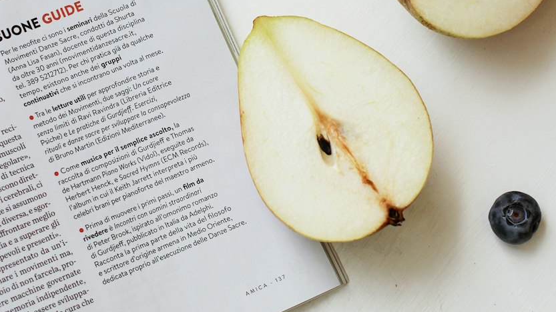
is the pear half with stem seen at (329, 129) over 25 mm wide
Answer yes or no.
Yes.
